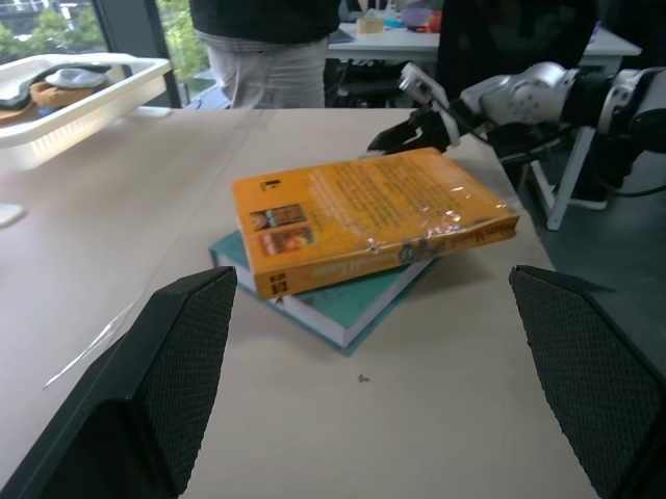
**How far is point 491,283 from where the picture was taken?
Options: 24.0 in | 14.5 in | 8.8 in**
14.5 in

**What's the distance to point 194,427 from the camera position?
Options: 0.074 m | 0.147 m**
0.074 m

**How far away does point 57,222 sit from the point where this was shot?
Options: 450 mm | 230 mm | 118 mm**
450 mm

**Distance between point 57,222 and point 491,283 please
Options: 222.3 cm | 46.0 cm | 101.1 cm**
46.0 cm

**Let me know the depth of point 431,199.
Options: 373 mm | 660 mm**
373 mm

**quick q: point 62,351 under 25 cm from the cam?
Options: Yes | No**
No

